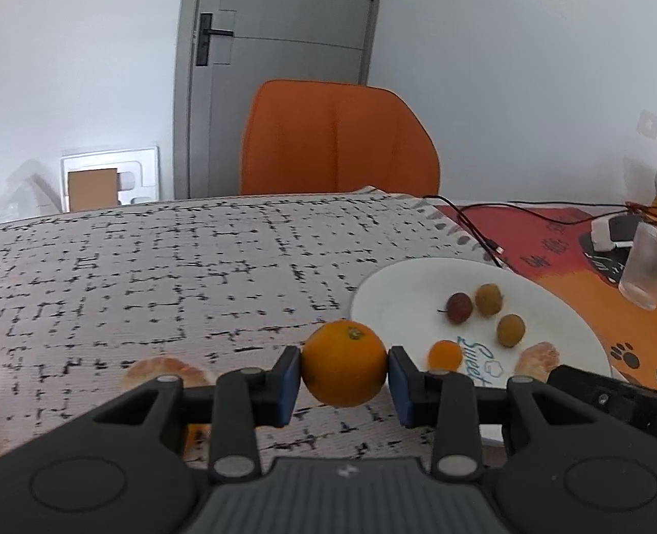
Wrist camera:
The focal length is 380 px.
the spot at pixel [479, 277] distance from viewpoint: 33.0 centimeters.
the spot at pixel [251, 418] distance from viewpoint: 7.7 centimeters.
the spot at pixel [232, 504] distance from viewpoint: 5.0 centimeters.
the spot at pixel [603, 181] distance from viewpoint: 69.4 centimeters.
the spot at pixel [128, 106] distance from viewpoint: 134.6 centimeters.
